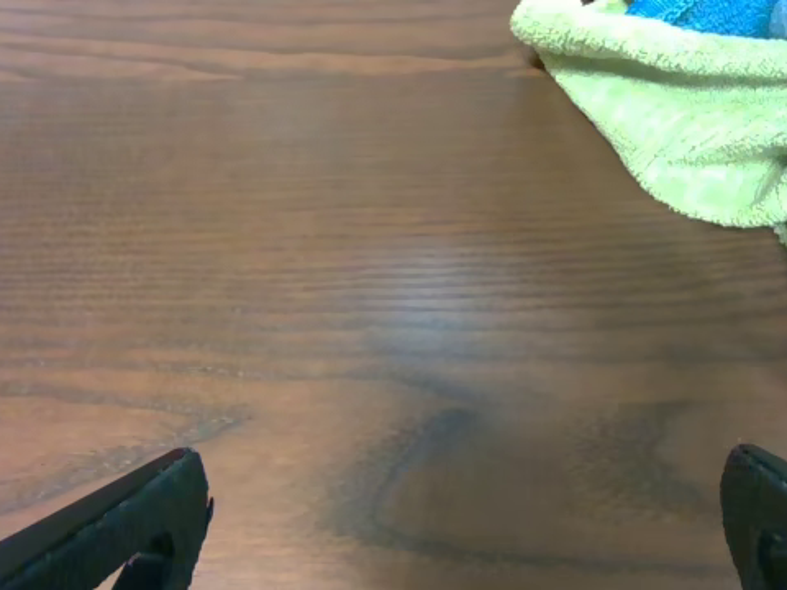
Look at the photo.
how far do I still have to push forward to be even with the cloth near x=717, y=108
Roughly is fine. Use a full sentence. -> Measured along the approach axis, the fingertips are short of the cloth near x=717, y=108 by 0.15 m.
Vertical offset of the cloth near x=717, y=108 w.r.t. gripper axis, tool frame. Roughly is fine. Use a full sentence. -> The vertical component of the cloth near x=717, y=108's offset from the gripper axis, in the wrist image, is 0.05 m up.
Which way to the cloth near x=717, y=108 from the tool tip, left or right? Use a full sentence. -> In the photo, the cloth near x=717, y=108 is found to the right of the gripper.
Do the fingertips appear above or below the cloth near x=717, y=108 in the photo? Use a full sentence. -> The fingertips appear below the cloth near x=717, y=108 in the photo.
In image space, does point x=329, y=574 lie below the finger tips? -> Yes.
